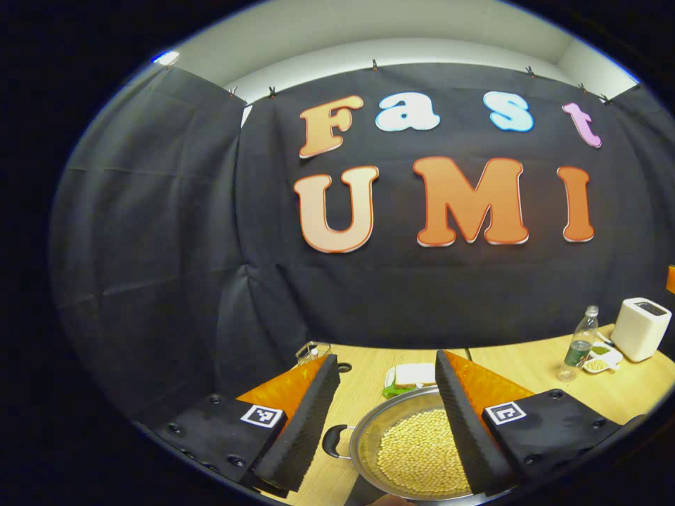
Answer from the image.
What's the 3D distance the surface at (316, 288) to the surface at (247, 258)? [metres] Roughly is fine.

Around 0.35 m.

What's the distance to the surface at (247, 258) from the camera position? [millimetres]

870 mm.

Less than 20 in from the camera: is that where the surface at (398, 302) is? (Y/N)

N

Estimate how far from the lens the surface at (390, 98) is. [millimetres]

Estimated at 503 mm.

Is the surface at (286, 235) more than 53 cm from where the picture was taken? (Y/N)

Y

